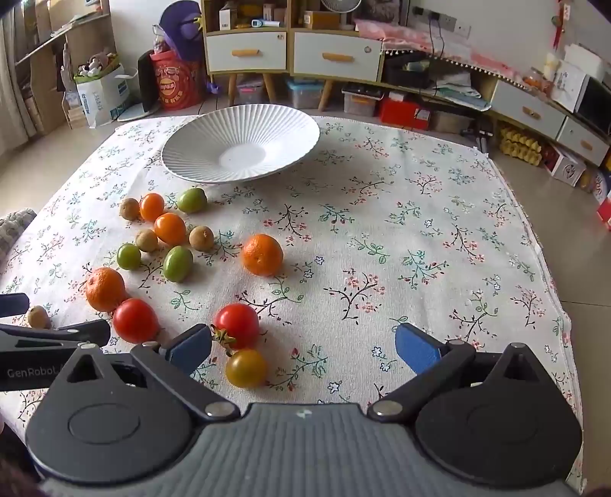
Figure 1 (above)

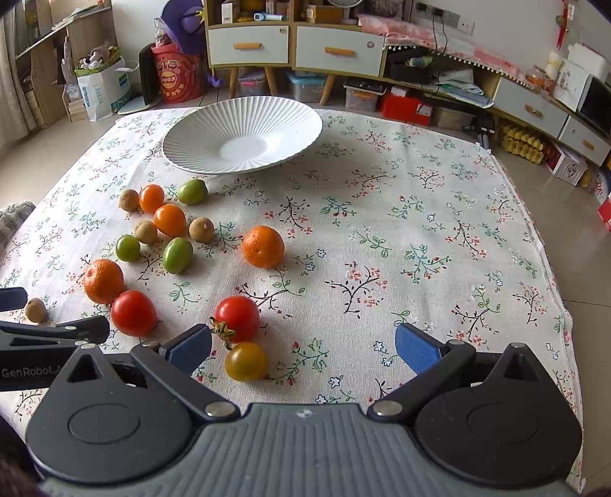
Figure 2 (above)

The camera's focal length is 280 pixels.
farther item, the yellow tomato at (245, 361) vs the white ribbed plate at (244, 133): white ribbed plate
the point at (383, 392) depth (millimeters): 191
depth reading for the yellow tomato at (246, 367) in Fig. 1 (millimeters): 185
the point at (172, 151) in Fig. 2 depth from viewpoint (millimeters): 304
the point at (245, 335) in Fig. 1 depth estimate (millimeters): 200
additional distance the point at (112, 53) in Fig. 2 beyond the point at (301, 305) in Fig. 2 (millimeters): 743
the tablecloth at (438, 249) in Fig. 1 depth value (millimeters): 280
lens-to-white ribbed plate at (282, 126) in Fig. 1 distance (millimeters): 375
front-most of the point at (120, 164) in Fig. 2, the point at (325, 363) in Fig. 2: point at (325, 363) in Fig. 2
